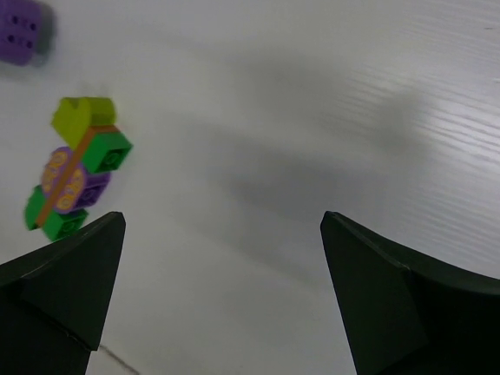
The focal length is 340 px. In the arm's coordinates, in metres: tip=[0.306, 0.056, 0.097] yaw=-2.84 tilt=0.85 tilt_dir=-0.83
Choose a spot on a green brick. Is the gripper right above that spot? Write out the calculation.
Green brick: at (107, 151)
Where the gripper would land: (290, 185)
Error right in the picture ≈ -0.149 m
Error up in the picture ≈ 0.023 m
Picture right, in the arm's axes = (cos(yaw), sin(yaw)) = (cos(-2.84), sin(-2.84)) = (-0.955, -0.297)
Picture up, in the arm's axes = (-sin(yaw), cos(yaw)) = (0.297, -0.955)
Move = error right × picture right + error up × picture up = -0.149 × (-0.955, -0.297) + 0.023 × (0.297, -0.955) = (0.149, 0.022) m
New position = tip + move = (0.306, 0.056) + (0.149, 0.022) = (0.455, 0.078) m
Distance to move = √(0.149² + 0.022²) = 0.151 m
Lined up (within 0.02 m)? 0.151 ≥ 0.02, so no
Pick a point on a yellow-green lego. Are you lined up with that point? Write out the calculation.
Yellow-green lego: at (76, 114)
Where the gripper would land: (290, 185)
Error right in the picture ≈ -0.181 m
Error up in the picture ≈ 0.055 m
Picture right, in the arm's axes = (cos(yaw), sin(yaw)) = (cos(-2.84), sin(-2.84)) = (-0.955, -0.297)
Picture up, in the arm's axes = (-sin(yaw), cos(yaw)) = (0.297, -0.955)
Move = error right × picture right + error up × picture up = -0.181 × (-0.955, -0.297) + 0.055 × (0.297, -0.955) = (0.189, 0.001) m
New position = tip + move = (0.306, 0.056) + (0.189, 0.001) = (0.495, 0.057) m
Distance to move = √(0.189² + 0.001²) = 0.189 m
Lined up (within 0.02 m)? 0.189 ≥ 0.02, so no
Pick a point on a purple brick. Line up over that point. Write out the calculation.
Purple brick: at (10, 18)
Where the gripper would land: (290, 185)
Error right in the picture ≈ -0.233 m
Error up in the picture ≈ 0.136 m
Picture right, in the arm's axes = (cos(yaw), sin(yaw)) = (cos(-2.84), sin(-2.84)) = (-0.955, -0.297)
Picture up, in the arm's axes = (-sin(yaw), cos(yaw)) = (0.297, -0.955)
Move = error right × picture right + error up × picture up = -0.233 × (-0.955, -0.297) + 0.136 × (0.297, -0.955) = (0.263, -0.061) m
New position = tip + move = (0.306, 0.056) + (0.263, -0.061) = (0.569, -0.005) m
Distance to move = √(0.263² + (-0.061)²) = 0.270 m
Lined up to begin with (within 0.02 m)? 0.270 ≥ 0.02, so no
